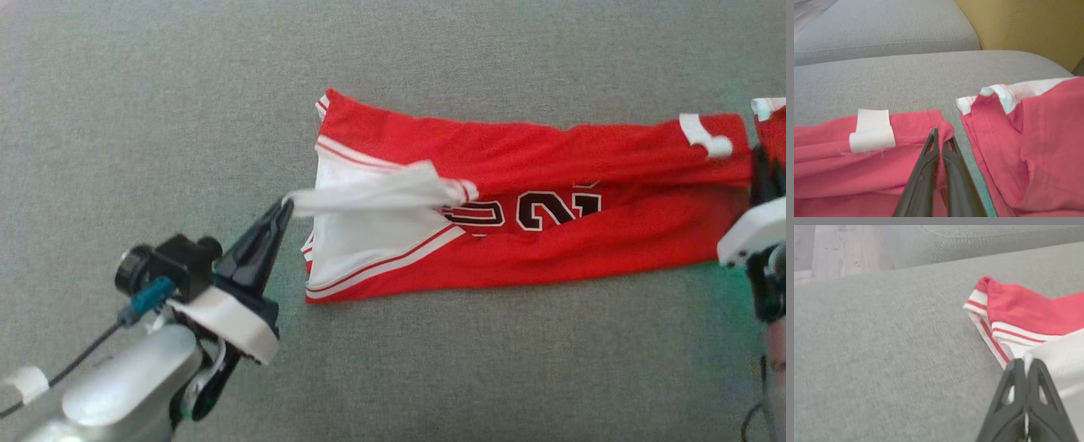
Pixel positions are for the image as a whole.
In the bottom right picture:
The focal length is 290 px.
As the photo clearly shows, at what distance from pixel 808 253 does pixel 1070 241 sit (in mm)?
999

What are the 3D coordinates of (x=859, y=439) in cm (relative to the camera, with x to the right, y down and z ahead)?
(-4.3, 5.9, 17.4)

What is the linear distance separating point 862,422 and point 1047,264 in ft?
0.829

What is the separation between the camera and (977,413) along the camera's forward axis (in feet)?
0.571

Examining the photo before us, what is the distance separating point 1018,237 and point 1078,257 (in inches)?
7.46

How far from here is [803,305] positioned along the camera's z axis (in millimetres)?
297

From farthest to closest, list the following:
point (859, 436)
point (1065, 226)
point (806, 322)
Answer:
1. point (1065, 226)
2. point (806, 322)
3. point (859, 436)

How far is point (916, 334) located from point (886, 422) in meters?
0.077

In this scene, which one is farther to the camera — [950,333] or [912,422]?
[950,333]

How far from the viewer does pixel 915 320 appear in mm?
251

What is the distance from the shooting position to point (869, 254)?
1188mm

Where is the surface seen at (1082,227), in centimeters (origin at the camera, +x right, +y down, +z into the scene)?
(27.5, -21.2, 51.9)

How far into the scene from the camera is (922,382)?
19.8 centimetres

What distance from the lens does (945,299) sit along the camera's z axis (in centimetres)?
27.3

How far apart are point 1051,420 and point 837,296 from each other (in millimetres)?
267

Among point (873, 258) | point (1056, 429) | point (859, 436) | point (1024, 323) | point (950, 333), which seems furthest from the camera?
point (873, 258)

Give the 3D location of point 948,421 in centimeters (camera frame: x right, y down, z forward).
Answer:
(0.6, 5.2, 17.3)

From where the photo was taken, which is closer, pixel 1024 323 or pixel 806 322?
pixel 1024 323

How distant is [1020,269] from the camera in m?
0.313

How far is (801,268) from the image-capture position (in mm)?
1130

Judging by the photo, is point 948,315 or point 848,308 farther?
point 848,308

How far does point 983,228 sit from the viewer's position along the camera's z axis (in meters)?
0.502

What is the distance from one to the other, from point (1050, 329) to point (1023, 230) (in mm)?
366
